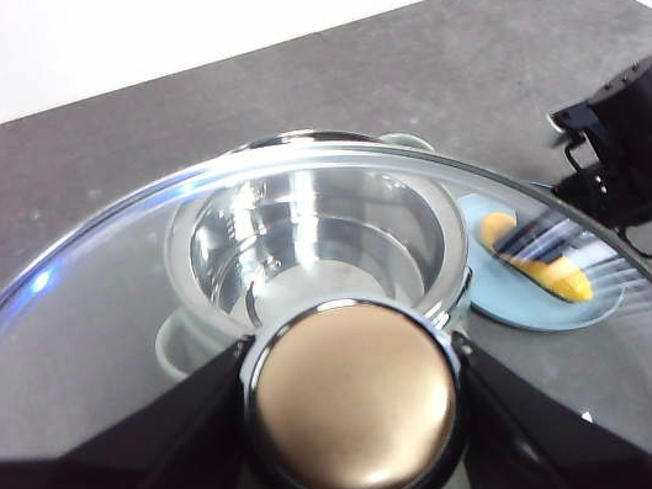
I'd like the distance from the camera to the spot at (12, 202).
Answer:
It's roughly 26.0 inches from the lens.
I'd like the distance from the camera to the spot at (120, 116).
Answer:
It's roughly 30.0 inches from the lens.
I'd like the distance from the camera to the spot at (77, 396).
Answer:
It's roughly 19.6 inches from the lens.
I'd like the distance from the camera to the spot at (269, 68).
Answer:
It's roughly 33.0 inches from the lens.
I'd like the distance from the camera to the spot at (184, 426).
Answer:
It's roughly 3.5 inches from the lens.
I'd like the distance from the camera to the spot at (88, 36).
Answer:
It's roughly 29.0 inches from the lens.
